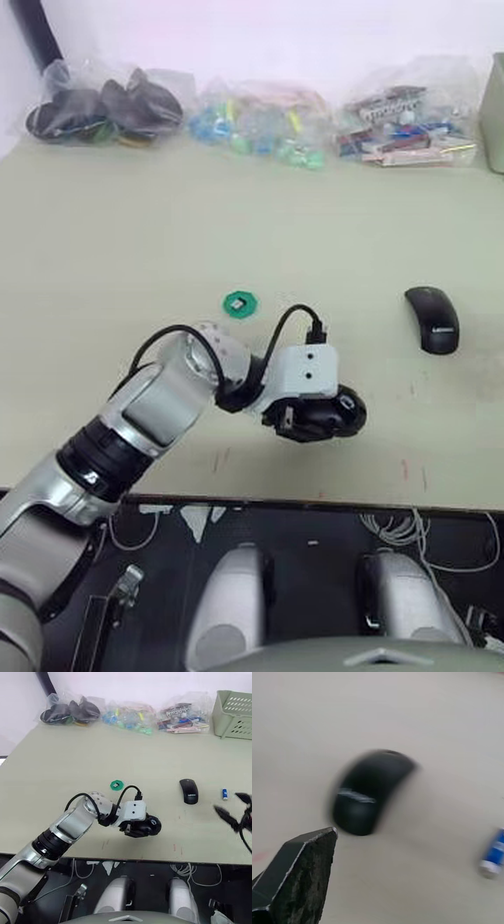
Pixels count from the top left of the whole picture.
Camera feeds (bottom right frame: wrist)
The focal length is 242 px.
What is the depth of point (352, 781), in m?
0.224
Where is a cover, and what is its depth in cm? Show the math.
Position in the image: (370, 791)
Edges: (345, 774), (387, 801)
Apparent size = sqrt((387 - 345)^2 + (801 - 774)^2) = 50 px
Real size: about 4.9 cm
Depth = focal length * real size / apparent size = 242 * 4.9 / 50 = 23.7 cm
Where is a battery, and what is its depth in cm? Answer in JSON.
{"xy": [494, 853], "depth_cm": 20.2}
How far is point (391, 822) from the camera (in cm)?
23.1
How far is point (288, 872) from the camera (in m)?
0.061
